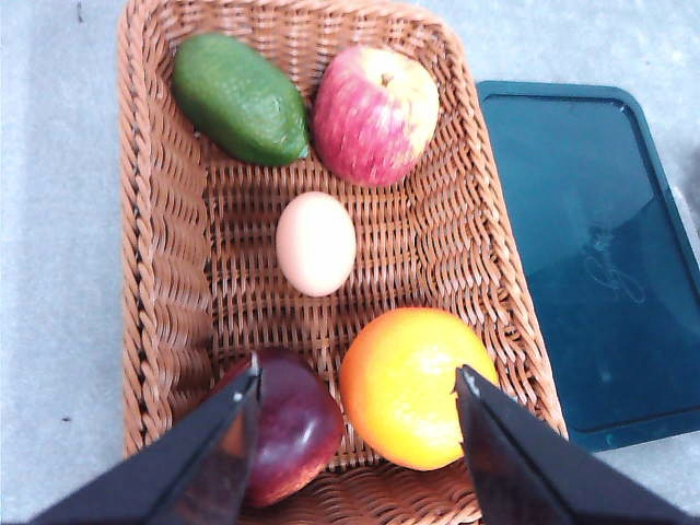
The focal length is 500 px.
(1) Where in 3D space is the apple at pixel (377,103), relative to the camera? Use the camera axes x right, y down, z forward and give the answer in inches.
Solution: [0.3, -3.2, 10.2]
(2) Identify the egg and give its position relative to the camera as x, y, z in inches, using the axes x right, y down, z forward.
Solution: [-1.0, -0.5, 10.2]
